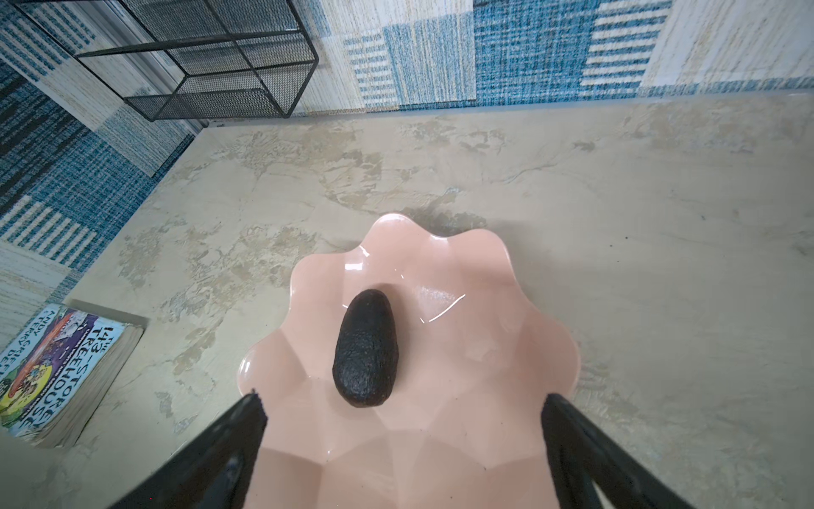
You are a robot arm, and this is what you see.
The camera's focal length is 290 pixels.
> Express the avocado's location in a fingertip-centered frame whose axes match the camera (x right, y up, z backward). Units: centimeters.
(-2.8, -2.3, -13.7)
